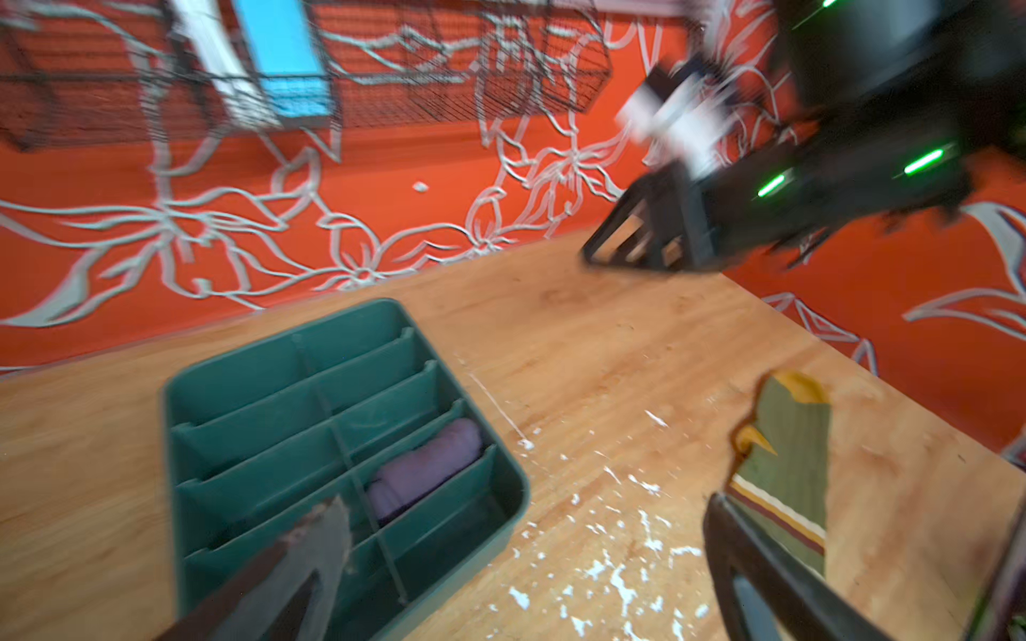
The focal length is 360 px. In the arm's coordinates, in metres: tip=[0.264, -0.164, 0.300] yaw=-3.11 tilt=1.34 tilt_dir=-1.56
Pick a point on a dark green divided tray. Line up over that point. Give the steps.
Dark green divided tray: at (286, 417)
Where the gripper would land: below the image
Gap right in the image ≈ -0.230 m
Gap up in the image ≈ 0.190 m
Image right, in the arm's axes = (cos(yaw), sin(yaw)) = (cos(-3.11), sin(-3.11)) = (-1.000, -0.032)
Image up, in the arm's axes = (-sin(yaw), cos(yaw)) = (0.032, -1.000)
Move = gap right × image right + gap up × image up = -0.230 × (-1.000, -0.032) + 0.190 × (0.032, -1.000) = (0.236, -0.183) m
Goal = tip + move = (0.264, -0.164) + (0.236, -0.183) = (0.500, -0.347) m
Length of the move = √(0.236² + (-0.183)²) = 0.299 m
Lined up to begin with (within 0.02 m)? 0.299 ≥ 0.02, so no
